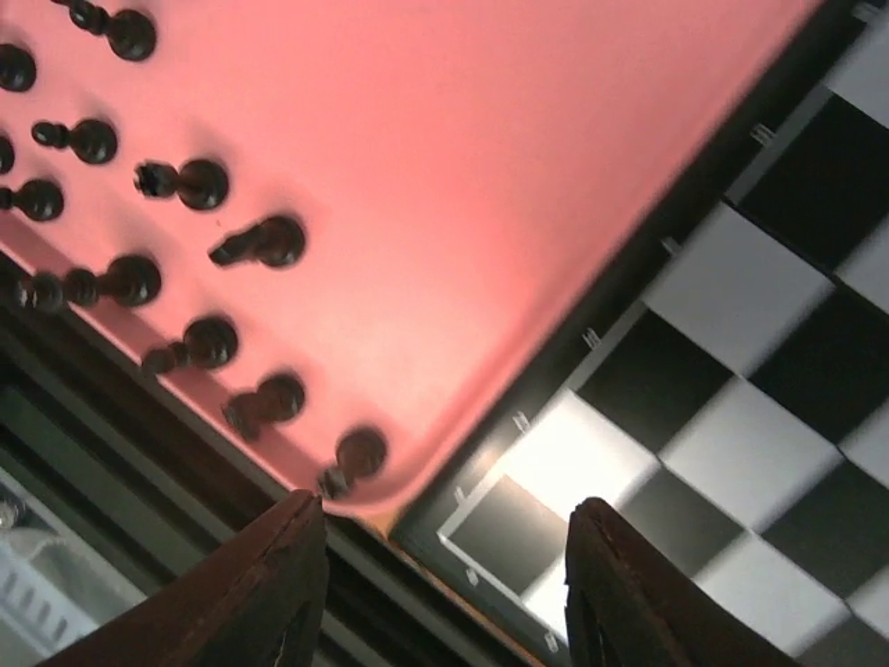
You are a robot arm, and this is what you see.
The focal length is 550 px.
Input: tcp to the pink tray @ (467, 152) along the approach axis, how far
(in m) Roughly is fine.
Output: Approximately 0.10 meters
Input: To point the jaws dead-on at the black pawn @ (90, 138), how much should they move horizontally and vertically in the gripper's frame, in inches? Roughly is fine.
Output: 5 inches left, then 2 inches up
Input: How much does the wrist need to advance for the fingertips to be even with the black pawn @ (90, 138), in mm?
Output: Approximately 120 millimeters
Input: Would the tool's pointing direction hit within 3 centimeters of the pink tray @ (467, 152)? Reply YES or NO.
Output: NO
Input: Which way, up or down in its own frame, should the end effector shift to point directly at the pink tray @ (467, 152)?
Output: Up
